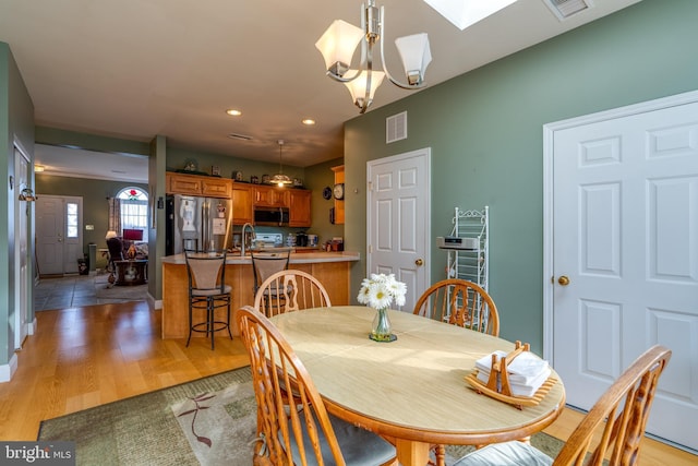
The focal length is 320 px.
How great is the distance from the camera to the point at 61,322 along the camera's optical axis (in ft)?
14.0

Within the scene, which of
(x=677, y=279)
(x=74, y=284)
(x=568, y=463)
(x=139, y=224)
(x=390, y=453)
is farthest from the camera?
(x=139, y=224)

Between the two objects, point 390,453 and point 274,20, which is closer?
point 390,453

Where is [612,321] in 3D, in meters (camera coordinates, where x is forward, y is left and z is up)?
(2.14, -1.74, -0.58)

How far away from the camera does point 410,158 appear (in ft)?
11.4

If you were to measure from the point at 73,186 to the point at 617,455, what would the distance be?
38.6 feet

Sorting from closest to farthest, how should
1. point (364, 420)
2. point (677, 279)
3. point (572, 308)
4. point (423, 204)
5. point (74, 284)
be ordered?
point (364, 420) → point (677, 279) → point (572, 308) → point (423, 204) → point (74, 284)

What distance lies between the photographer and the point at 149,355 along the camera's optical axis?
3178 mm

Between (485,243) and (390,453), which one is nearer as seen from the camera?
(390,453)

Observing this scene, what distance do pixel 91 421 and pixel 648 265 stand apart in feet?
11.9

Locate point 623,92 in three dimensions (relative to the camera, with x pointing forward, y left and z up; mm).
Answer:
(2100, -1779, 913)

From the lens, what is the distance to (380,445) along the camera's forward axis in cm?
115

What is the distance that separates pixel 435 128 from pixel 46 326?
522 cm

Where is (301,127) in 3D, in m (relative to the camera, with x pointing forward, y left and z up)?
(4.51, 0.66, 1.47)

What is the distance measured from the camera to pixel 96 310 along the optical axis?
495cm

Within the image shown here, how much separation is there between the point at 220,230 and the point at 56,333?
2.57 meters

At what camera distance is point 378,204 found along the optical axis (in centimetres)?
384

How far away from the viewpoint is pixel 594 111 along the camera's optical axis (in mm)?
2213

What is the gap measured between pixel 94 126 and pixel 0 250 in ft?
8.77

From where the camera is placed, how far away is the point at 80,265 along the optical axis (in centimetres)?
888

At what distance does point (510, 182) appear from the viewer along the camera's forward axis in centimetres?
264

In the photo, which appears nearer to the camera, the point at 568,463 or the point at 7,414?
the point at 568,463

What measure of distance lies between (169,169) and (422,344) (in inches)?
223
